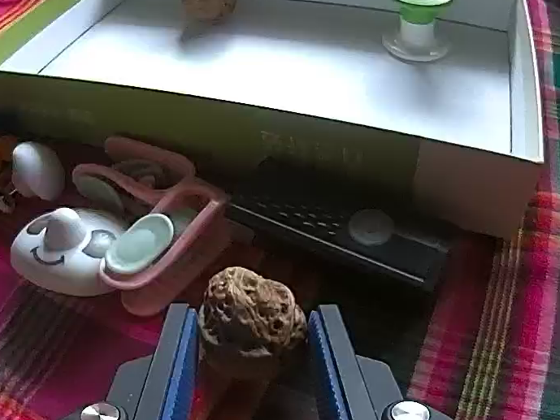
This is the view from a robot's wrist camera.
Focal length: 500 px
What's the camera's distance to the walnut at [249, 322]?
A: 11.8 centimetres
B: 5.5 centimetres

A: 11.8 centimetres

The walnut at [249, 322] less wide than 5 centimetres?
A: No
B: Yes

B: Yes

